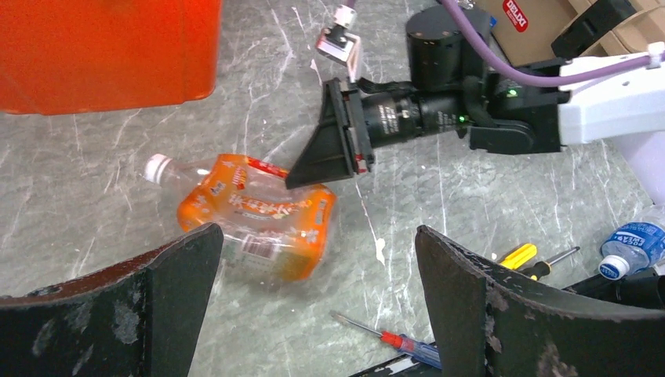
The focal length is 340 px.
Claim one: the orange-labelled bottle at (275,220) sits left of the blue-capped bottle at (634,247). Claim two: the orange-labelled bottle at (275,220) sits right of the blue-capped bottle at (634,247). Which claim is false, the second claim or the first claim?
[1] the second claim
[2] the first claim
Answer: 1
Between saying the white cap at (612,269) is on the photo's right and saying it is on the photo's left, which is accurate, the second or the first?
[1] the second
[2] the first
Answer: 2
Seen from the camera, does reaching the blue-capped bottle at (634,247) from its right put the hand between the orange-labelled bottle at (275,220) and the blue-capped bottle at (634,247)?
[1] no
[2] yes
Answer: 1
